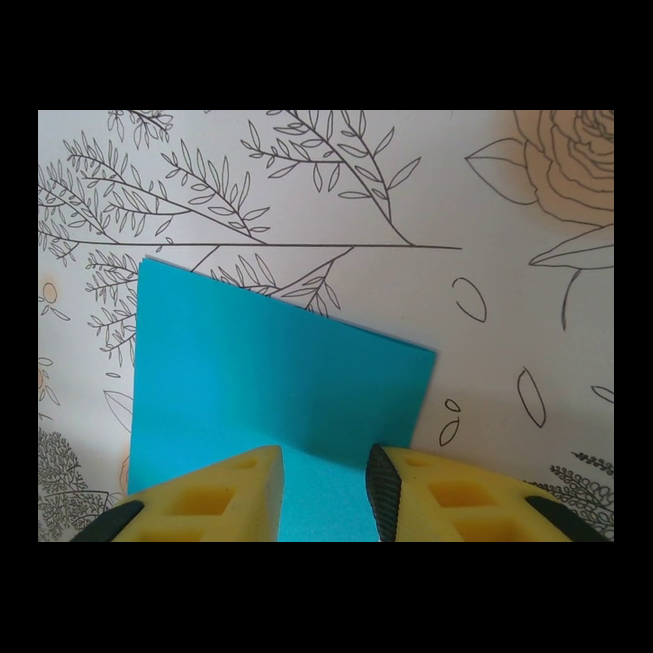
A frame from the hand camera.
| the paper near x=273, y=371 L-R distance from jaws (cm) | 1.7 left |
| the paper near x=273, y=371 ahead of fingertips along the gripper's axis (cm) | 1.5 |
